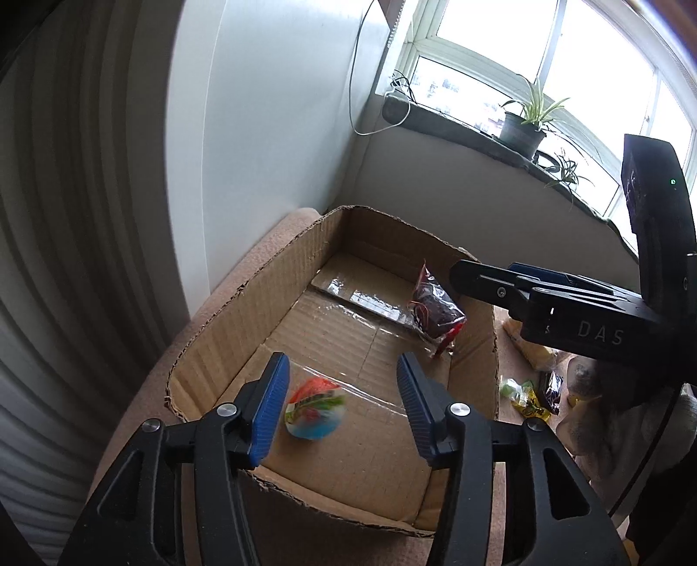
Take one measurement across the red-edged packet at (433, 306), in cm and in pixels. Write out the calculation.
True size ≈ 3.7 cm
Opposite edges: (415, 321), (449, 295)
Apparent size = √((449 - 415)² + (321 - 295)²) = 43 px
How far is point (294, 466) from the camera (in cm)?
13.6
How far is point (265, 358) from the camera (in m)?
0.186
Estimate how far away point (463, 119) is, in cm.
112.3
